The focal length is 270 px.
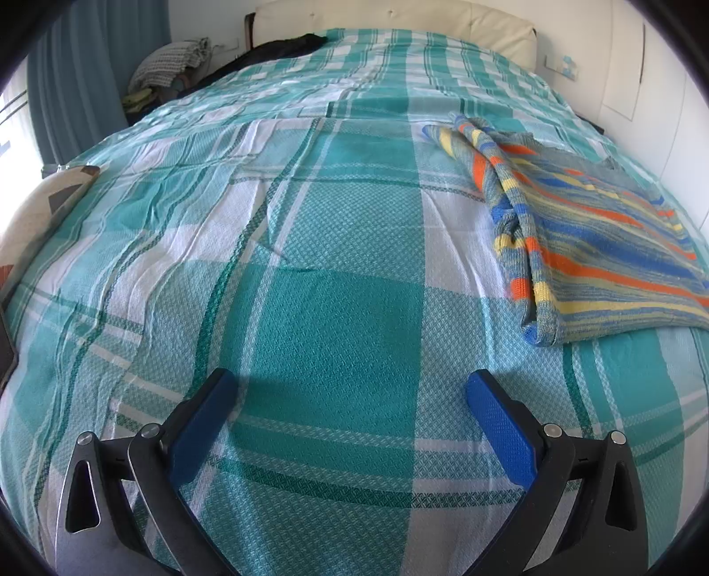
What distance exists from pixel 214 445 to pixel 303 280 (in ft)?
0.261

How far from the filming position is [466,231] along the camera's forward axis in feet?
0.461

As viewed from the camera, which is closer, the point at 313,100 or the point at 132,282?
the point at 132,282

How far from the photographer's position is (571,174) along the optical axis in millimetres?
186

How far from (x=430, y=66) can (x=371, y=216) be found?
114.2cm

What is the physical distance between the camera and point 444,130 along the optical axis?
211mm

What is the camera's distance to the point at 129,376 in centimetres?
8.9

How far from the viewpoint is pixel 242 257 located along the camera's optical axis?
13.1 cm

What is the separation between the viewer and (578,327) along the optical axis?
0.095m

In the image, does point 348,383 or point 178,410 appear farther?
point 348,383

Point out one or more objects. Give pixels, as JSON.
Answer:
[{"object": "blue curtain", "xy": [75, 75]}, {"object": "cream headboard", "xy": [390, 22]}, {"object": "striped sweater", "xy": [593, 239]}]

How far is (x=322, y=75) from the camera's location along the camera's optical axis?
2.177 feet

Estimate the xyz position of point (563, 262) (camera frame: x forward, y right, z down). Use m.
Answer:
(0.113, 0.114, -0.017)

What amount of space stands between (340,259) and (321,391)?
0.207 ft

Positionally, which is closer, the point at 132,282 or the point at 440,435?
the point at 440,435

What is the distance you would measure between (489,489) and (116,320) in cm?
18.6

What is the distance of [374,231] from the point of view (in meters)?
0.140

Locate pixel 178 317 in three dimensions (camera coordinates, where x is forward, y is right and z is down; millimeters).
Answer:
(109, -81, 10)
